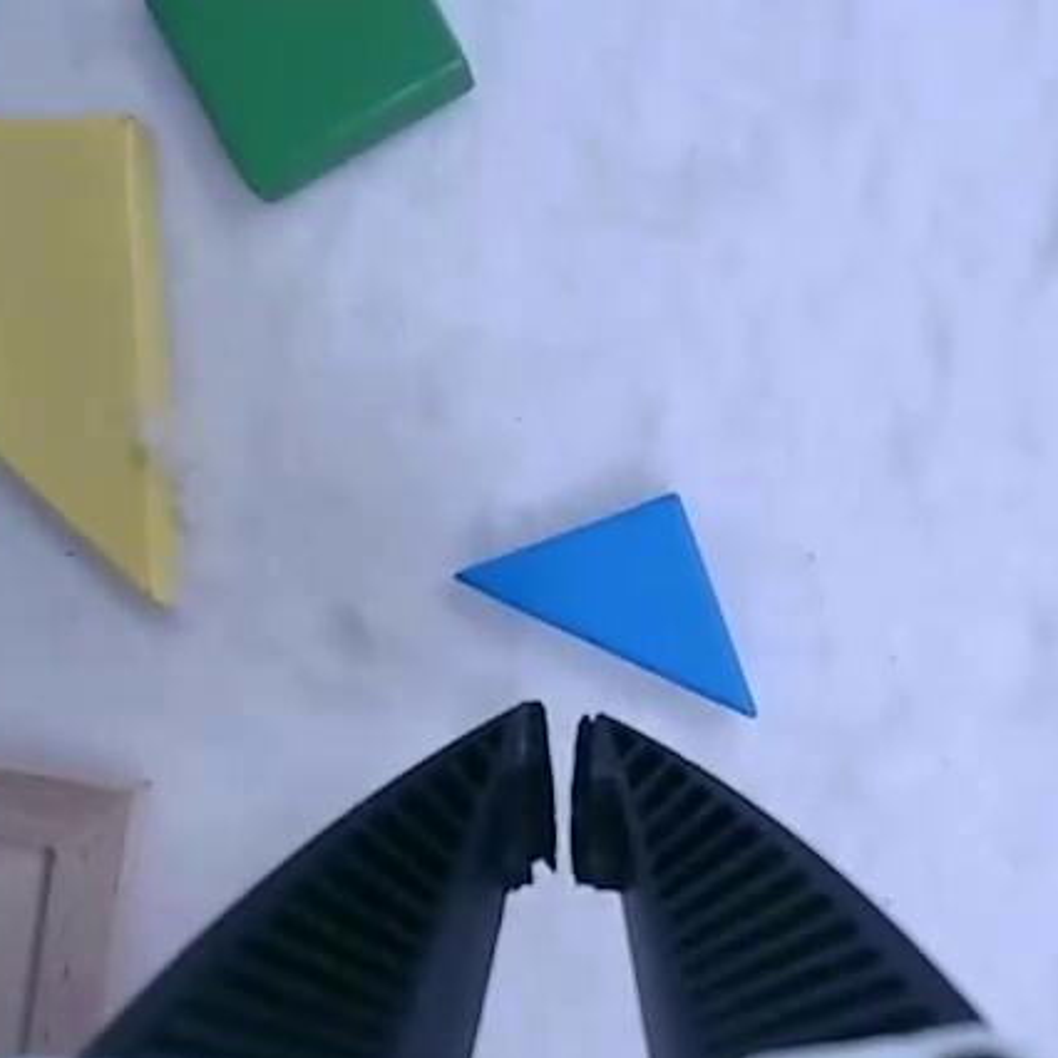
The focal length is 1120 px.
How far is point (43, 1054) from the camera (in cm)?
16.9
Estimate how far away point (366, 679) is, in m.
0.17
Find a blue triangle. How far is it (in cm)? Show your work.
Position in the image: (619, 582)
Edges: (604, 649), (676, 494)
Size in the image = √((676 − 604)² + (649 − 494)²) = 171 px
Real size ≈ 2.5 cm
Distance from the camera = focal length × real size ÷ size in the image = 1120 × 2.5 ÷ 171 = 16.4 cm
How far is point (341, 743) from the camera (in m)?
0.17
